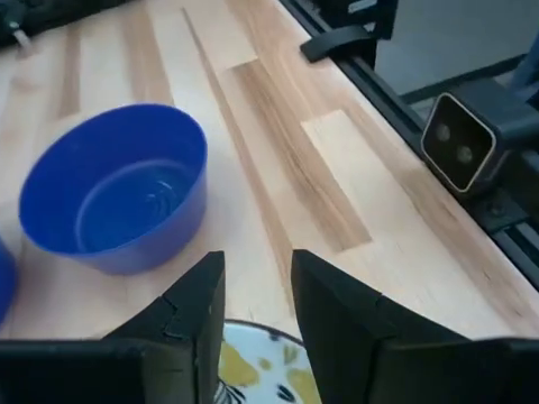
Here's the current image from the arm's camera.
Input: Need depth of the bowl located at (111, 203) from the camera. Round it.
Output: 27 centimeters
Input: I need to line up with the bowl located at (111, 203). How far sideways? Round it.
Output: 10 centimeters to the left
